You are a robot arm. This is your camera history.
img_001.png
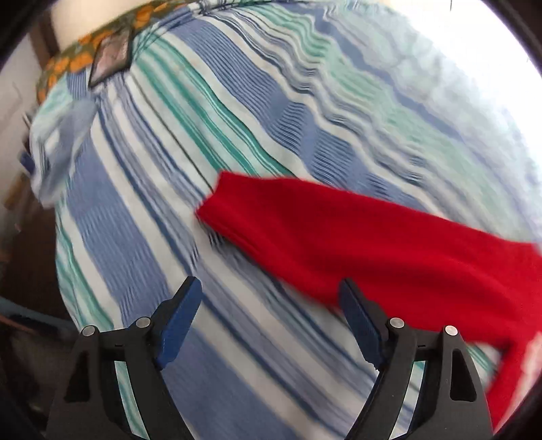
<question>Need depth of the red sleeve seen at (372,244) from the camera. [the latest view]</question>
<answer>5.2 inches</answer>
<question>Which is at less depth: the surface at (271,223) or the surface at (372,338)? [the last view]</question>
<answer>The surface at (372,338)</answer>
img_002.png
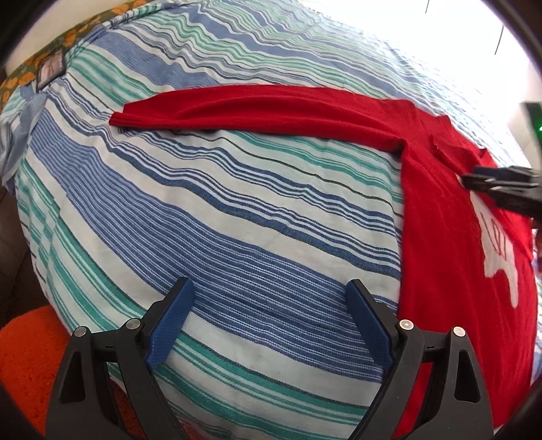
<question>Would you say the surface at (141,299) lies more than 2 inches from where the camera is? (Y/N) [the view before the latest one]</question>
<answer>Y</answer>
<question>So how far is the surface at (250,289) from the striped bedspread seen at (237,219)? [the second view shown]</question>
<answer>1.7 inches</answer>
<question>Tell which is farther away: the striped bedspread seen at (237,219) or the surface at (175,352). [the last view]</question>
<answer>The striped bedspread seen at (237,219)</answer>
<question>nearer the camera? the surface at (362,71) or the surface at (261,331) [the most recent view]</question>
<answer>The surface at (261,331)</answer>
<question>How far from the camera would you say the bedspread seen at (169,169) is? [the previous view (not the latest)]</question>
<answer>6.4 inches</answer>
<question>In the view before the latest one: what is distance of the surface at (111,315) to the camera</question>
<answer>4.3 inches</answer>
